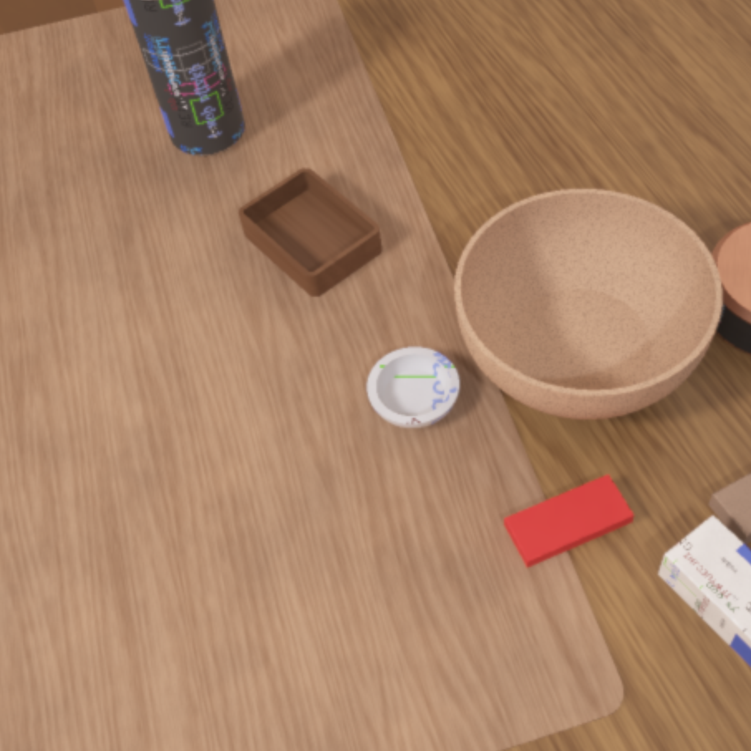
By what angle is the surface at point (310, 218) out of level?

Approx. 0°

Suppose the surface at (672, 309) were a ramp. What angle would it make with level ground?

Approx. 48°

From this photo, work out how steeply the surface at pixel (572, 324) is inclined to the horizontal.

Approx. 0°

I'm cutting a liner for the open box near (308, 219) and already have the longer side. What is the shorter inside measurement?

Approx. 52 millimeters

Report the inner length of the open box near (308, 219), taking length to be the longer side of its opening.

Approx. 71 millimeters

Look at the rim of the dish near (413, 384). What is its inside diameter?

Approx. 42 millimeters

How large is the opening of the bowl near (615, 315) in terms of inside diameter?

Approx. 137 millimeters

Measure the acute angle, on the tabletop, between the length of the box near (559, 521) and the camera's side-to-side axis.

Approx. 22°

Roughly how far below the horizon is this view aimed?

Approx. 55°

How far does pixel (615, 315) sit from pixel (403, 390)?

Approx. 134 millimeters

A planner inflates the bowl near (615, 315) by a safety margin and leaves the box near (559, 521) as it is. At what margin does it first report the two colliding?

Approx. 30 millimeters

